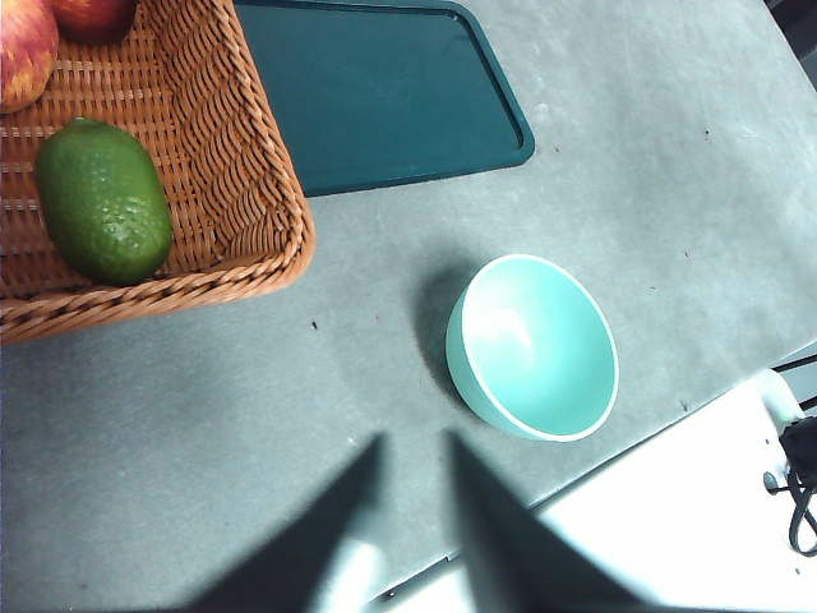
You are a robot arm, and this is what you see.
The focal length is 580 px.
To separate the red-yellow apple at (29, 37) from the gripper, is it good advice to move the red-yellow apple at (29, 37) toward the camera image's left?

Yes.

If a tag for the gripper must sit beside it facing the red-yellow apple at (29, 37), should it go on the gripper's left or right side?

Left.

